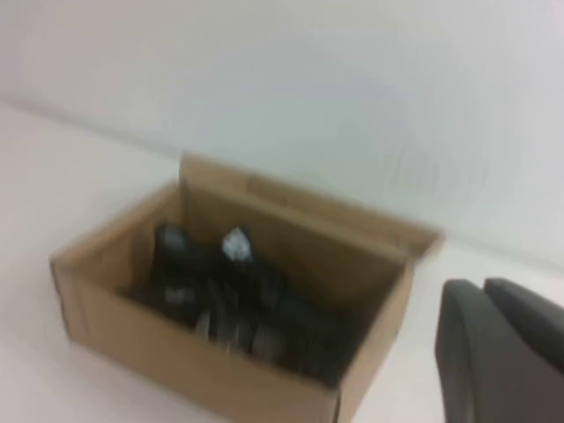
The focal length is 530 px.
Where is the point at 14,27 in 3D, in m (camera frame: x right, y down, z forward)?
(-0.479, -0.349, 0.984)

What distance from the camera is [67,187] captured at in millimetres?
838

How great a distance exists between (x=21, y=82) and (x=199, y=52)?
0.430m

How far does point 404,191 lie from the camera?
835mm

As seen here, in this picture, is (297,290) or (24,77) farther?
(24,77)

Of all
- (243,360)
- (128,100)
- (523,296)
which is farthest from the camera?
(128,100)

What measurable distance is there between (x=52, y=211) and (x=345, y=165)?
45.2 centimetres

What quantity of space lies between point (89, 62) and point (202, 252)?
0.535 meters

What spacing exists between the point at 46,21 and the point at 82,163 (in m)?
0.274

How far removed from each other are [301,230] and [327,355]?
0.520 feet

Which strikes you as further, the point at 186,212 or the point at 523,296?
the point at 186,212

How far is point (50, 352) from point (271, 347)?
0.784ft

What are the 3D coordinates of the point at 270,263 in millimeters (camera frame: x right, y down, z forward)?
(-5, 59, 669)

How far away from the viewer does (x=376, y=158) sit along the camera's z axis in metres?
0.822

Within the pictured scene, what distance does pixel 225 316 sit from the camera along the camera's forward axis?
1.849 ft

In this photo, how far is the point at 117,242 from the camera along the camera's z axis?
622 millimetres

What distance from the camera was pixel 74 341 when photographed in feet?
1.944

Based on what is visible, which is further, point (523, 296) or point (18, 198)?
point (18, 198)

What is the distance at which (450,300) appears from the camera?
10.5cm

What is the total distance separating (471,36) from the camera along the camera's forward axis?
0.667m

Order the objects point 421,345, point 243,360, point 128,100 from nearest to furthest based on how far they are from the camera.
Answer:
point 243,360 → point 421,345 → point 128,100

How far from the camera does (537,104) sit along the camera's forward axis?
679 millimetres

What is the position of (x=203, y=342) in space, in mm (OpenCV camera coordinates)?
(-66, 116, 492)
